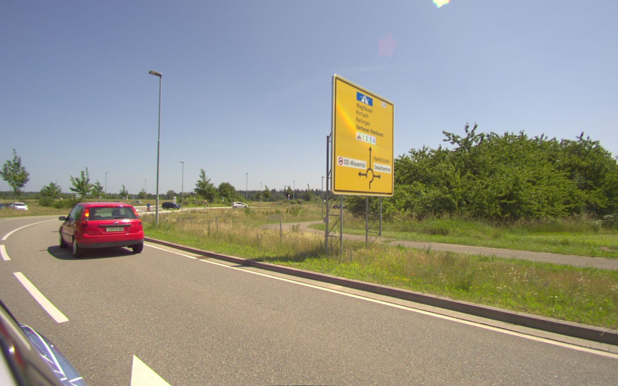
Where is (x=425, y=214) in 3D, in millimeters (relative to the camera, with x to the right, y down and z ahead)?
(7578, 1381, 20063)

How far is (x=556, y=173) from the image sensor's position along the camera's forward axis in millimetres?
22557

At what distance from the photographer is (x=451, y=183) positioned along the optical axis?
2110 centimetres

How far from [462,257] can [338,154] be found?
521 centimetres

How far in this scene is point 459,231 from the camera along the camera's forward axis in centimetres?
1554

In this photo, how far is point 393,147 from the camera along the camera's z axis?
10.4 metres

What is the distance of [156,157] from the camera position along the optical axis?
17.0 metres

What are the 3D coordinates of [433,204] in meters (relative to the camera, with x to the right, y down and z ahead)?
(7.81, 0.71, 19.39)

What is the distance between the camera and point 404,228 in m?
17.0

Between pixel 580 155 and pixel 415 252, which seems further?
pixel 580 155

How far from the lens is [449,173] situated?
23.6m

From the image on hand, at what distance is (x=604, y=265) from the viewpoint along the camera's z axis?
9.27 meters

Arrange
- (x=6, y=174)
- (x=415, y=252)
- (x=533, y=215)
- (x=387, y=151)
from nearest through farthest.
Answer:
(x=387, y=151), (x=415, y=252), (x=533, y=215), (x=6, y=174)

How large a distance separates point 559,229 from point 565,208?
2177 mm

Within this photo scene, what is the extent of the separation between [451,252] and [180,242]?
998 centimetres

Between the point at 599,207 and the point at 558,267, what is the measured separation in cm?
2285

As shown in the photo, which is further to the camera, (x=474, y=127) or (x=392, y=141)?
(x=474, y=127)

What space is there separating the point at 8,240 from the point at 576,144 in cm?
3886

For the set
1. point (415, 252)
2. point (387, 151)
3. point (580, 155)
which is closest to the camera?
point (387, 151)

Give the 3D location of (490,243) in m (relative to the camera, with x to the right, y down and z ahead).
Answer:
(7.57, 2.06, 13.08)

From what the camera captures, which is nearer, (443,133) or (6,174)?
(443,133)

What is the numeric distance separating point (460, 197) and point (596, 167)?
15.2 m

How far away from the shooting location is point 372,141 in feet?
31.2
